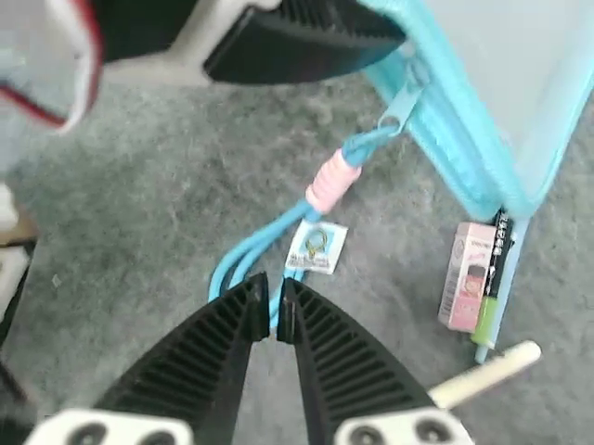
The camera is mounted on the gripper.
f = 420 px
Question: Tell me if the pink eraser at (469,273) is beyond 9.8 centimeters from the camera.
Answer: yes

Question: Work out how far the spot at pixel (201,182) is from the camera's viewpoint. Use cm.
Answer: approximately 22.7 centimeters

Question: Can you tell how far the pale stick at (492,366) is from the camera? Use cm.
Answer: approximately 24.0 centimeters

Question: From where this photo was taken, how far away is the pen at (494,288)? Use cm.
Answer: approximately 23.0 centimeters

